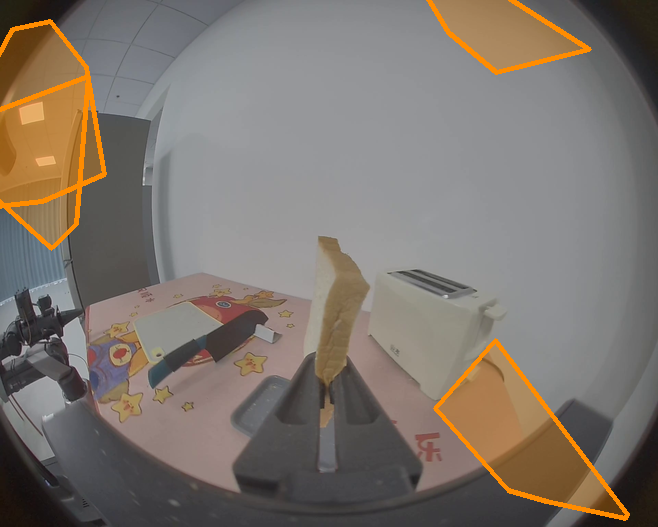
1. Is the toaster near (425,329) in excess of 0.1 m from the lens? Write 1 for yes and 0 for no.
1
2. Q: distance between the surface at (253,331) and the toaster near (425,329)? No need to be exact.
0.34 m
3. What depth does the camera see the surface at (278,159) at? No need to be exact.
0.52 m
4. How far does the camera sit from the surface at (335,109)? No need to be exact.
0.42 m
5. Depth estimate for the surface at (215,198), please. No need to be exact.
0.67 m
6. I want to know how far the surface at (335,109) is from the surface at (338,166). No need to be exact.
0.18 m
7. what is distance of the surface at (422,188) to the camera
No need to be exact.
0.39 m
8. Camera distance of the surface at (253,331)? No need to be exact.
0.36 m
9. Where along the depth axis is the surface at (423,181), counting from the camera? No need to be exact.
0.38 m
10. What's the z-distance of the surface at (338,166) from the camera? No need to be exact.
0.46 m
